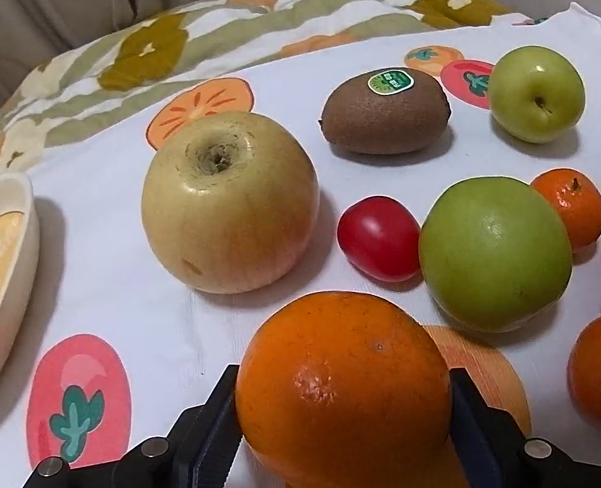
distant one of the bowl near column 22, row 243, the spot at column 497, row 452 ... the bowl near column 22, row 243
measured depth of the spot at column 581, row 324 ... 11.8 cm
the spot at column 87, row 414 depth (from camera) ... 14.2 cm
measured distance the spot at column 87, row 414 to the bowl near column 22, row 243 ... 9.9 cm
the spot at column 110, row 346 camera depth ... 15.9 cm
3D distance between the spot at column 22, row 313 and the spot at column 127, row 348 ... 8.2 cm
